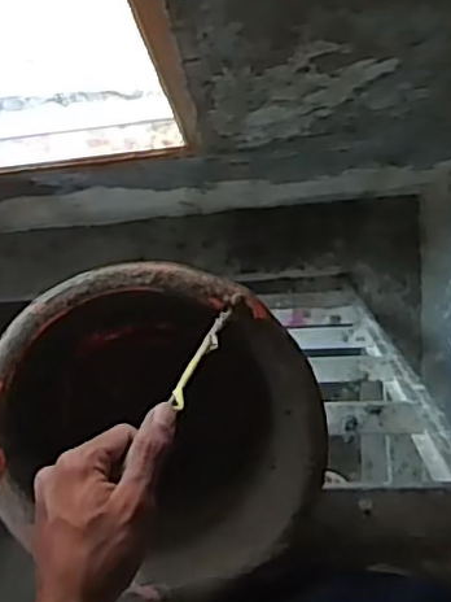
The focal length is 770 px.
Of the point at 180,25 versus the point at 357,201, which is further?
the point at 357,201

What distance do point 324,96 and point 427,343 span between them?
126.4cm

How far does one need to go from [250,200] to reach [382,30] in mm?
1385

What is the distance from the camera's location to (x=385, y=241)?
2.603 m

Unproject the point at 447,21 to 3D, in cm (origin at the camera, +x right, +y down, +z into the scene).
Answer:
(32.8, -41.4, 116.5)

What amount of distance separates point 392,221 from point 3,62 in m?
1.526

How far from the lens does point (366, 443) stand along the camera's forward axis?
2.610 meters

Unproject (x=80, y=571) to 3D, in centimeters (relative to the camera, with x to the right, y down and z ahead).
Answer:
(-7.9, 14.7, 41.3)

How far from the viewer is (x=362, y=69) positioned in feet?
4.298

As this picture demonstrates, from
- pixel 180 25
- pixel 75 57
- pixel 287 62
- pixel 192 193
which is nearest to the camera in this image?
pixel 180 25

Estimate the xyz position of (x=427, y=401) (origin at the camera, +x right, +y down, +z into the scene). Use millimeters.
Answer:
(303, 152, 1184)

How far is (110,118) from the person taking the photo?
170.4cm

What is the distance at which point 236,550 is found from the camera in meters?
0.667

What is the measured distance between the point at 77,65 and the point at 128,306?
81.6 cm

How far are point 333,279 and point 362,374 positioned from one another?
1.179 meters

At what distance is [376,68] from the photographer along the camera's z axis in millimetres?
1318

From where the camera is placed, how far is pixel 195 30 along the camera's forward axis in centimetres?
108.9

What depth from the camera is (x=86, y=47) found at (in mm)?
1426

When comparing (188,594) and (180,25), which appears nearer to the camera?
(188,594)

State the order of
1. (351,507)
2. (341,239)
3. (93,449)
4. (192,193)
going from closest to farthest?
(93,449)
(351,507)
(192,193)
(341,239)

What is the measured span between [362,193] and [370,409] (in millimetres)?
1400

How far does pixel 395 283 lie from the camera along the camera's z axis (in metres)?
2.622

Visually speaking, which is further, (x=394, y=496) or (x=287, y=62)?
(x=287, y=62)
